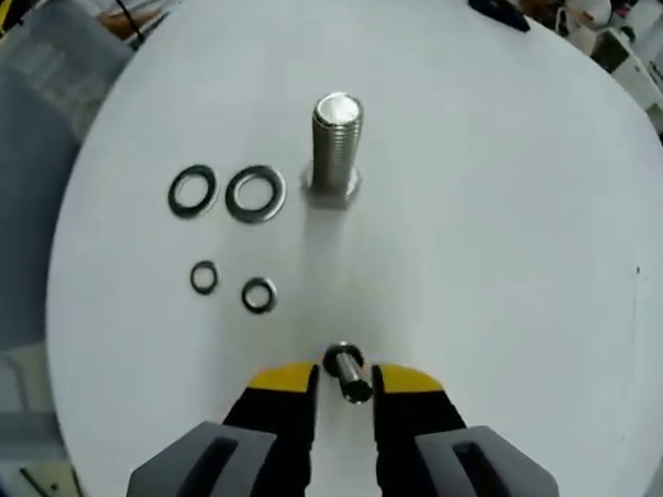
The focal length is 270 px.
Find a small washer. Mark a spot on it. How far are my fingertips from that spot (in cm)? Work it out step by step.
Where the fingertips would meet: pixel (344, 371), depth ≈ 12.5 cm
Small washer: pixel (256, 283), depth ≈ 13.6 cm
Ahead = object depth − fingertip depth = 13.6 − 12.5 = 1.1 cm
Right of the fingertips ≈ -4.5 cm
Down from the fingertips ≈ -4.3 cm
Distance = √(ahead² + right² + down²) = √(1.1² + (-4.5)² + (-4.3)²) = 6.3 cm
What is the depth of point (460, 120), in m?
0.17
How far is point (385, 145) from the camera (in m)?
0.16
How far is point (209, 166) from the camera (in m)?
0.15
